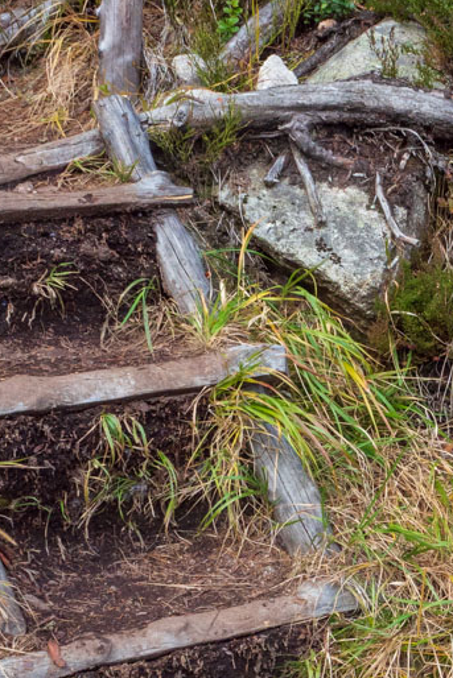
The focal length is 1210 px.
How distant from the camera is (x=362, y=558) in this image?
131 inches

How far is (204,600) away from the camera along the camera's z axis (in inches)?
125

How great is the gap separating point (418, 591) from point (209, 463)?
71 cm

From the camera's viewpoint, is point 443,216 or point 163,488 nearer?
point 163,488

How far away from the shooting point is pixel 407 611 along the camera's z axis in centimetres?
315

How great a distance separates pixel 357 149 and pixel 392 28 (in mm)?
653

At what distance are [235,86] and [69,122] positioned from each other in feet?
2.10

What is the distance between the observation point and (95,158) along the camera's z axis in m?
4.29

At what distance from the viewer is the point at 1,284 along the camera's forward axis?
379cm

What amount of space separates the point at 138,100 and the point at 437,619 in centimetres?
236

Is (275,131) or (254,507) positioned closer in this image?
(254,507)

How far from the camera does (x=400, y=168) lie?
14.1 feet

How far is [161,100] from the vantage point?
14.6ft

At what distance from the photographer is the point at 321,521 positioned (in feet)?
11.1

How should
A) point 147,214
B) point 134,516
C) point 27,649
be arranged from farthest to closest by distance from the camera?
1. point 147,214
2. point 134,516
3. point 27,649

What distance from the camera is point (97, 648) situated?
2.91 meters

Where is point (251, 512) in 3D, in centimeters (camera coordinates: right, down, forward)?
(7, 51, 352)

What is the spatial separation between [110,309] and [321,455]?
2.79ft

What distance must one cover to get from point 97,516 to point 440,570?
98 cm

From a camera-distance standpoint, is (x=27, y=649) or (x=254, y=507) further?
(x=254, y=507)

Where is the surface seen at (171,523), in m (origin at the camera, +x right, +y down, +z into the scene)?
(-0.16, 0.53, 3.48)

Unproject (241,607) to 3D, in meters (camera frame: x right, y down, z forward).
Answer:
(0.04, 0.70, 3.12)

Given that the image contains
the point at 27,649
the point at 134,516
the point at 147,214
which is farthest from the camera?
the point at 147,214
